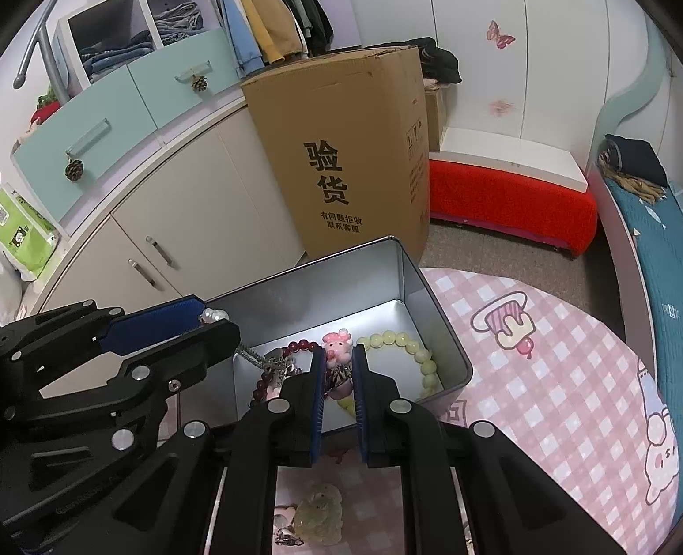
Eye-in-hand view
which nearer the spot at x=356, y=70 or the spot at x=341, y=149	The spot at x=356, y=70.
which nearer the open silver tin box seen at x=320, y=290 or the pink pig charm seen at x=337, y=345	The pink pig charm.
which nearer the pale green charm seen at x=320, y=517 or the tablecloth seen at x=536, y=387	The pale green charm.
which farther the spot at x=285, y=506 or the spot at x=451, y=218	The spot at x=451, y=218.
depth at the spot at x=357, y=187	77.3 centimetres.
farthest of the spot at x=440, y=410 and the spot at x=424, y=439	The spot at x=440, y=410.
